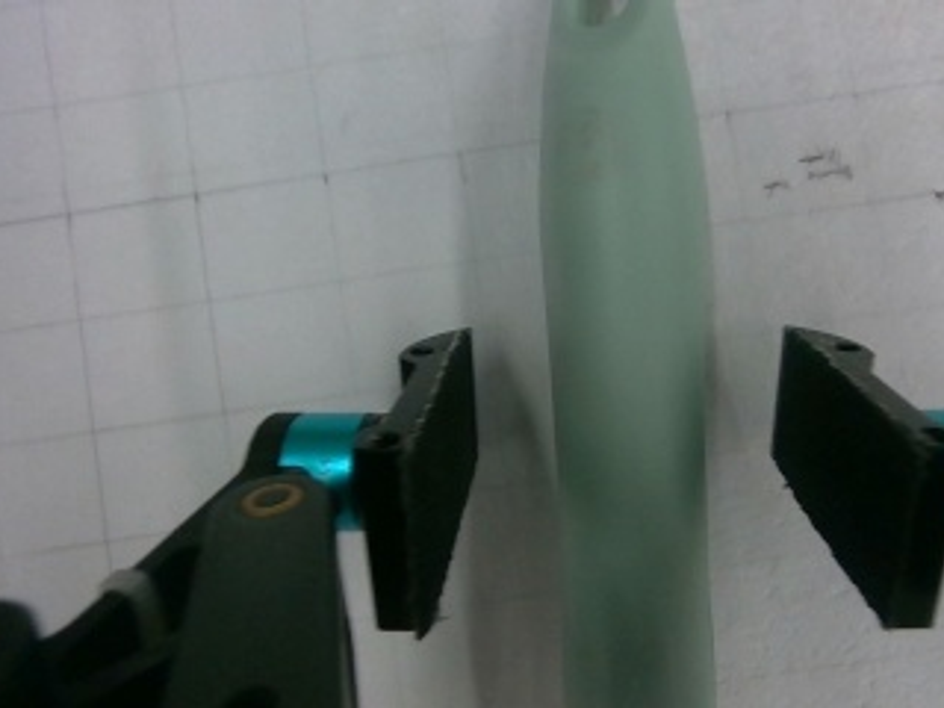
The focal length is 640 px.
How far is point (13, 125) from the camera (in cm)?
11.4
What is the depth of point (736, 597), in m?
0.111
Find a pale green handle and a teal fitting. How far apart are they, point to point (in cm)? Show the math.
Pale green handle: at (623, 169), depth ≈ 9.0 cm
Teal fitting: at (320, 441), depth ≈ 7.1 cm
Offset across the image ≈ 5.0 cm
Depth offset = 9.0 - 7.1 = 1.9 cm
Distance = √(offset across the image² + depth offset²) = √(5.0² + 1.9²) = 5.3 cm
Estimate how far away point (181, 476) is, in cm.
11.2
